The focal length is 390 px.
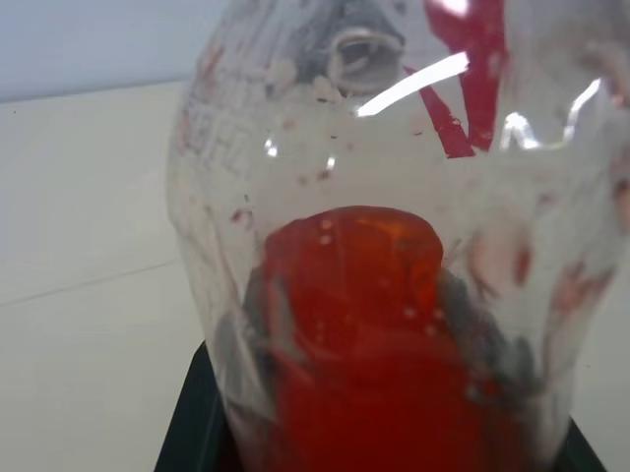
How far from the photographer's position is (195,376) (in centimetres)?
7.0

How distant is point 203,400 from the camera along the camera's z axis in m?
0.06

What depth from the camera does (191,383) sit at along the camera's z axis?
0.225ft
